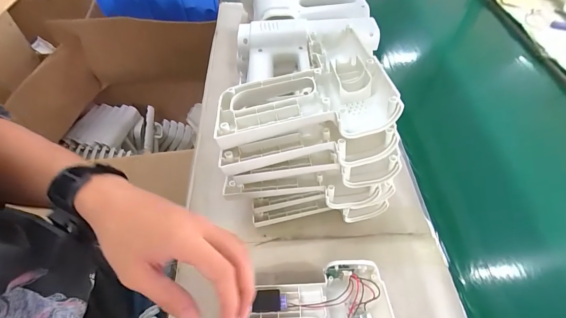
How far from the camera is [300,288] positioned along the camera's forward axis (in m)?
0.344

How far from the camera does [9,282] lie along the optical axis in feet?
0.893

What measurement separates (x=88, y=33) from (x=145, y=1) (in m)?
0.250

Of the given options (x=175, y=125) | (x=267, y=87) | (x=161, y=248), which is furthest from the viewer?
(x=175, y=125)

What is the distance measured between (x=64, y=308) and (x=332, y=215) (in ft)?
1.106

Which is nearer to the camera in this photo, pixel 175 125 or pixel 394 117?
pixel 394 117

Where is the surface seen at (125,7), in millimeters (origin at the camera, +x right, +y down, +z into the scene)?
(-624, -600, 1188)

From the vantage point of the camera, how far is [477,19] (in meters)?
1.005

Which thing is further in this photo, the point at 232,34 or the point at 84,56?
the point at 84,56

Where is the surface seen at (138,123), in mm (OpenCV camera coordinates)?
(-614, -152, 1275)

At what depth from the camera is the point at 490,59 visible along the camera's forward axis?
3.488ft

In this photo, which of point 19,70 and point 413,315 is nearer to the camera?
point 413,315

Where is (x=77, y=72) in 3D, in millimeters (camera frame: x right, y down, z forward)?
(-748, -316, 1096)

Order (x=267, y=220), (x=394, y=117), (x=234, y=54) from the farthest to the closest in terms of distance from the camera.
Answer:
1. (x=234, y=54)
2. (x=267, y=220)
3. (x=394, y=117)

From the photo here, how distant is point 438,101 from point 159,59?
1.125 metres

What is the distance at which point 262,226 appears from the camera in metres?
0.410

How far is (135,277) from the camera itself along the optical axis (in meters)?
0.233

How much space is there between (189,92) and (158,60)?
0.542ft

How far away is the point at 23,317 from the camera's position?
0.285m

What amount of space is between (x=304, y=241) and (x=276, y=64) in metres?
0.260

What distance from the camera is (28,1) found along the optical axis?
1.349 m

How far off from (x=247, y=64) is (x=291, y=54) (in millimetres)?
70

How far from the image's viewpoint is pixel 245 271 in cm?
24.9
